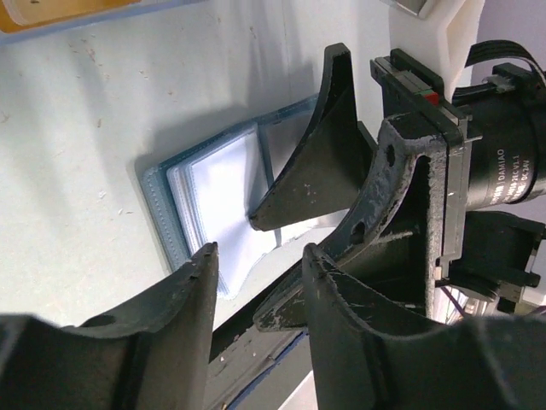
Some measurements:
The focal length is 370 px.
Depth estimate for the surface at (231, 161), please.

Measured from the camera, the surface at (231, 161) is 21.9 cm away.

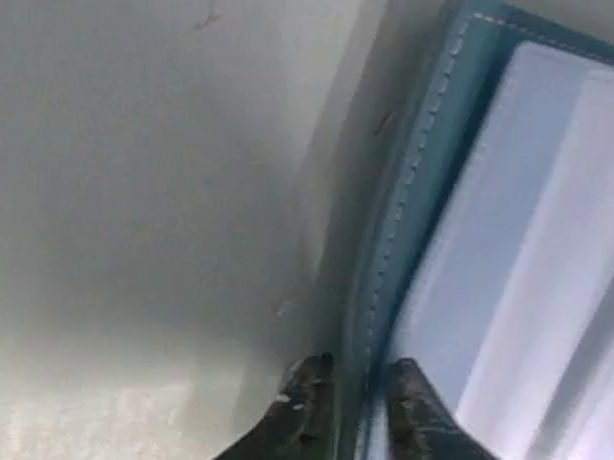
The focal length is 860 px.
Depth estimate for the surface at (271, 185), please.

Measured from the camera, the surface at (271, 185) is 13.0 cm away.

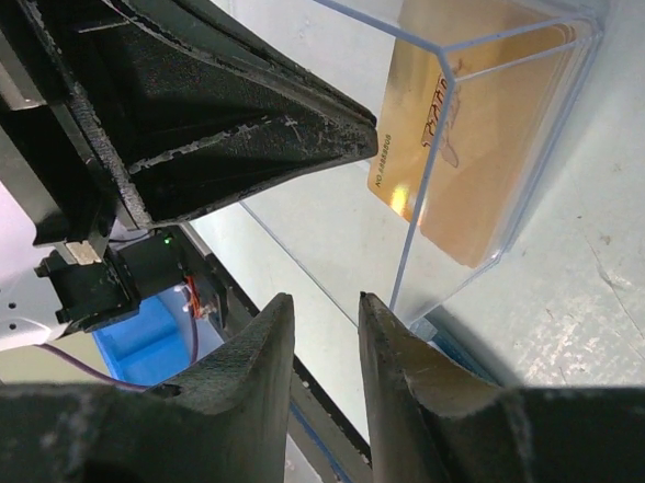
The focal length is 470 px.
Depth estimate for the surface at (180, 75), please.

Measured from the camera, the surface at (180, 75) is 12.8 cm away.

